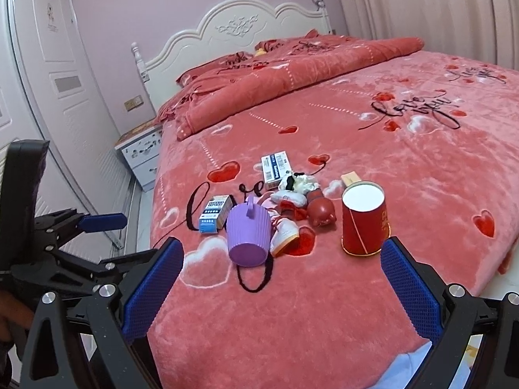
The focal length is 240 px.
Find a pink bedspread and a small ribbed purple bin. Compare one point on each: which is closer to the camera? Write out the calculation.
Pink bedspread: at (455, 137), depth: about 44.4 cm
Small ribbed purple bin: at (248, 225), depth: about 32.6 cm
Compare the depths: 32.6 < 44.4
Answer: small ribbed purple bin
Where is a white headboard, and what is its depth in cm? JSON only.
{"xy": [240, 22], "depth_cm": 185.8}
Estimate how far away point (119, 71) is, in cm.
159.4
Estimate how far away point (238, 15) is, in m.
1.818
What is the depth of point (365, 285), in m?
0.256
